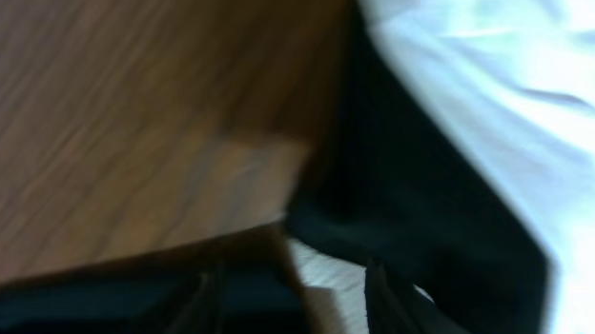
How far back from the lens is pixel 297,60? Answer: Maybe 13.0 centimetres.
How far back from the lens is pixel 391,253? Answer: Maybe 13.7 centimetres.
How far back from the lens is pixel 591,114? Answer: Maybe 11.9 centimetres.
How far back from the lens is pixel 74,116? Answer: Maybe 14.7 centimetres.
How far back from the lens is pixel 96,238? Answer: Maybe 16.0 centimetres.
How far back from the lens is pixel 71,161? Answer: Maybe 15.2 centimetres.
